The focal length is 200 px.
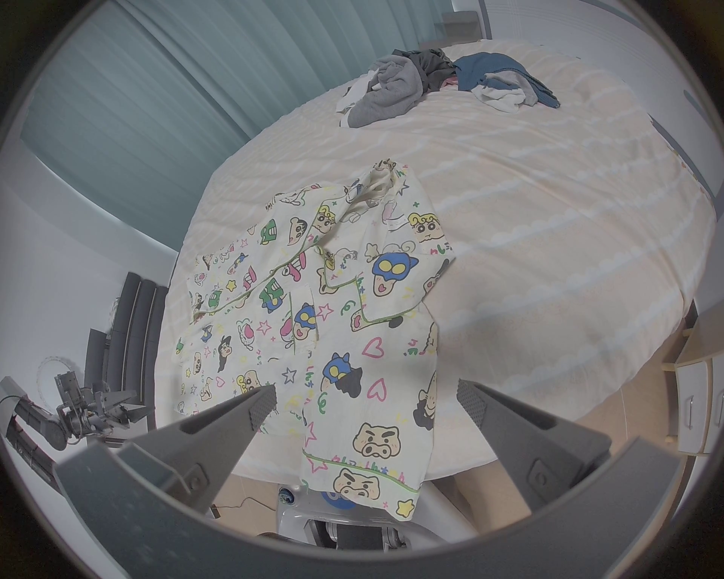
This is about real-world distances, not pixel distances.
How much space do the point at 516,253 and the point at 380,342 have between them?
7.03 inches

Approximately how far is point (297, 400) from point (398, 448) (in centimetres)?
12.7

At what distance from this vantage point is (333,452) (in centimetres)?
16.2

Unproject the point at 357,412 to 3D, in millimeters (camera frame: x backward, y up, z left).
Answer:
(-173, -121, 3)

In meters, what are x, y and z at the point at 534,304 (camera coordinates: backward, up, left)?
(-0.157, -0.015, -0.175)

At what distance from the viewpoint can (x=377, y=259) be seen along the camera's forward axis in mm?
206

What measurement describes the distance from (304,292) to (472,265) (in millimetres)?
217

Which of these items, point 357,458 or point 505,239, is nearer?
point 357,458

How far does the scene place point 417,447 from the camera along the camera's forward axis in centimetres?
15.4

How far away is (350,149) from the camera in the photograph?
377 mm

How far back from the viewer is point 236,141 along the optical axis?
105.3 cm

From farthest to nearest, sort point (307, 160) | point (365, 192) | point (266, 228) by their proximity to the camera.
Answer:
point (307, 160) > point (266, 228) > point (365, 192)

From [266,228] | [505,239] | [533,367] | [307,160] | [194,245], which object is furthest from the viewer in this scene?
[194,245]

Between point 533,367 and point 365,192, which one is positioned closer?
point 533,367

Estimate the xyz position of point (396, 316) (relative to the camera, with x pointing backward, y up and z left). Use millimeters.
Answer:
(-190, -26, -35)

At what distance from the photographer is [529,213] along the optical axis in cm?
18.5

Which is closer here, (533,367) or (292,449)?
(533,367)

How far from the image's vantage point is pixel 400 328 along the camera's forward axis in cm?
19.6

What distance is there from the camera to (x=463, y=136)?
10.68 inches

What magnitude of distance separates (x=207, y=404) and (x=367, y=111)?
0.726 m

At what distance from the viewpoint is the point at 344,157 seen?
373 mm

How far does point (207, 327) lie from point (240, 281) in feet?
0.398

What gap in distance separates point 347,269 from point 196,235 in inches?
30.06
